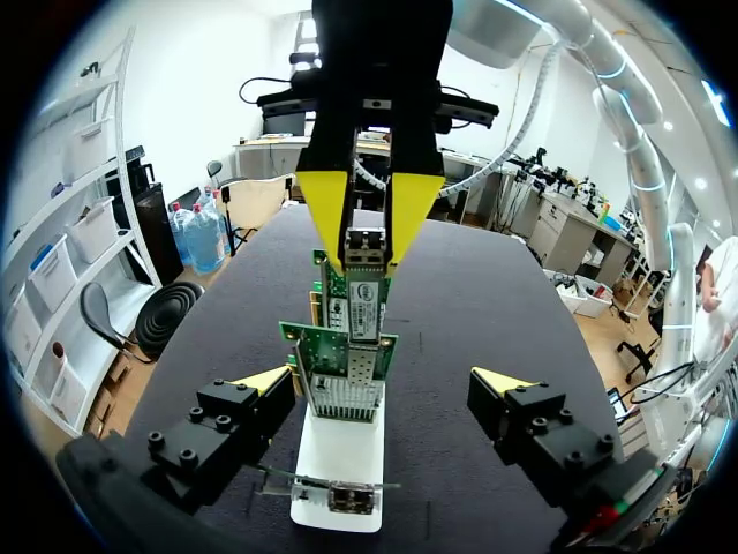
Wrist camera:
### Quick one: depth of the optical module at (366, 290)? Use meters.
The optical module at (366, 290) sits about 0.110 meters away.

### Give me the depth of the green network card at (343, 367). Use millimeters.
Roughly 146 millimeters.

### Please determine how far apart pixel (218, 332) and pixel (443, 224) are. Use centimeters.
About 57.3 centimeters apart.

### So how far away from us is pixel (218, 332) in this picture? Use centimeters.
Estimated at 27.1 centimeters.

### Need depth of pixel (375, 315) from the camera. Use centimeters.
Pixel (375, 315) sits about 11.8 centimeters away.

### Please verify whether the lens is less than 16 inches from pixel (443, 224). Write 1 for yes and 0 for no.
0

